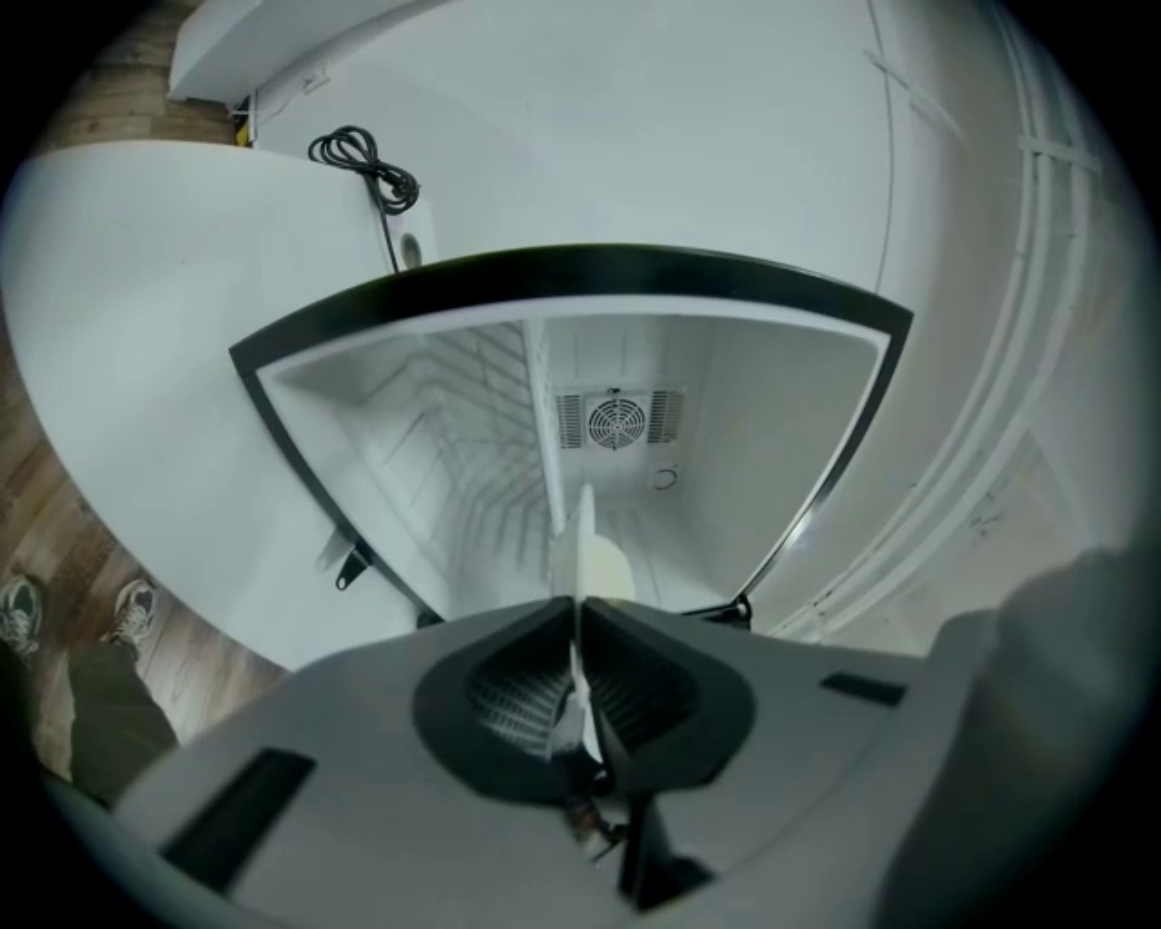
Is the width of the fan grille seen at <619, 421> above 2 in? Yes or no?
Yes

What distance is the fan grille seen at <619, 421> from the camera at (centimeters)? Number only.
37.6

